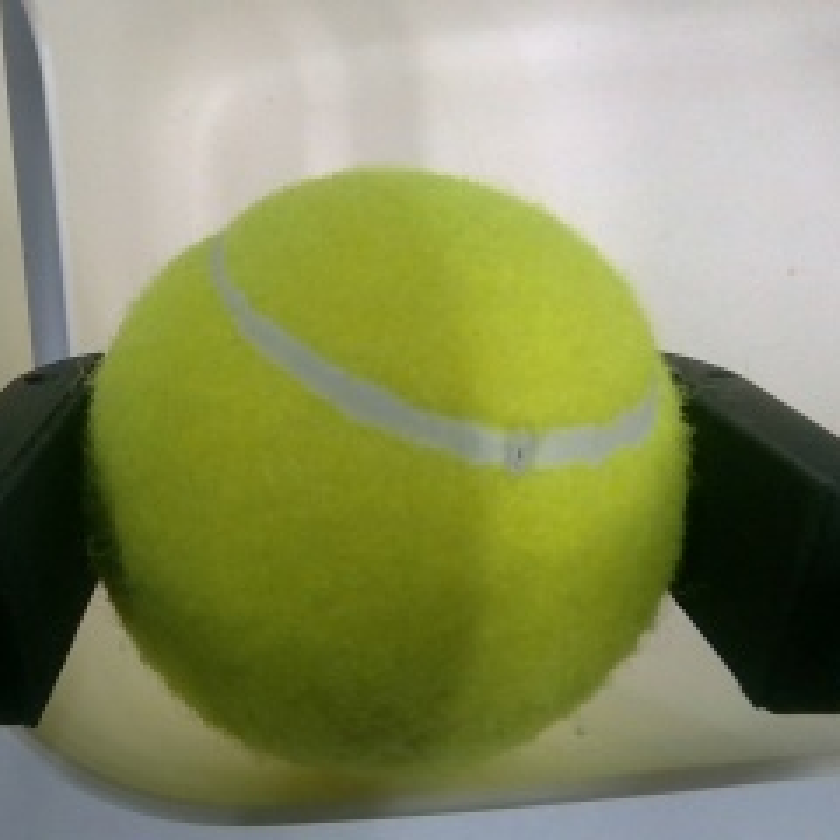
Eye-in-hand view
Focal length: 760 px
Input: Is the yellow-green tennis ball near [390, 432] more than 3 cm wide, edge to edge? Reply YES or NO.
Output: YES
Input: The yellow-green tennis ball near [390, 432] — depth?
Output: approximately 6.7 cm
